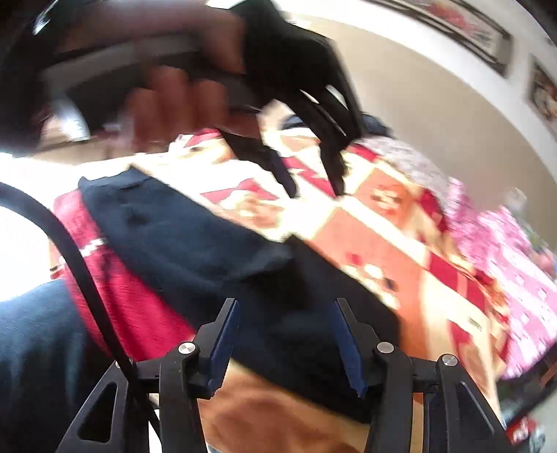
### From the camera, how far is the spot at pixel (402, 341)?
9.8 inches

### Estimate how far from the lens the spot at pixel (470, 190) is.
39.5 inches

### I want to know how far the spot at pixel (361, 198) is from the camera.
32.9 inches

### I'd like to know the distance between the spot at pixel (402, 341) and the spot at pixel (448, 169).
51.8 inches

### how about the spot at pixel (152, 318), is it farther than 2 inches from the camera
Answer yes or no.
yes

### From where the camera is, is the spot at pixel (222, 196) the more distant one compared to the spot at pixel (370, 153)? Answer yes or no.
no

### How far does the camera sit from the spot at pixel (448, 169)?
41.9 inches

